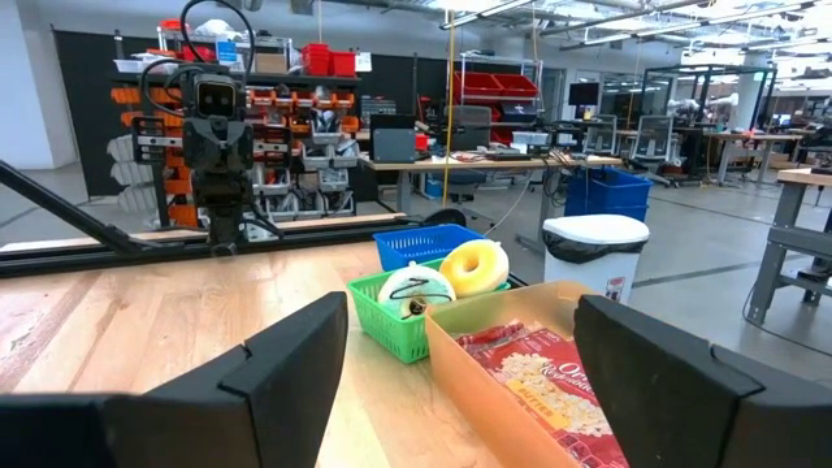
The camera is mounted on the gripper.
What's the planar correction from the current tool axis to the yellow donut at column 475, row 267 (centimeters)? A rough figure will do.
Move the gripper 5 cm to the right and 15 cm down.
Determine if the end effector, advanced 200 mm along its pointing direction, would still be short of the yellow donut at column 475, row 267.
yes
